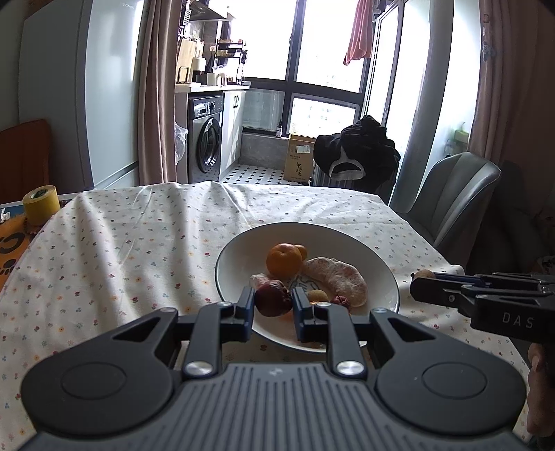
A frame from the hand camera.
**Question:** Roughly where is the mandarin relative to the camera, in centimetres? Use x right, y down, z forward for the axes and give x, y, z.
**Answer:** (1.1, 3.3, 29.2)

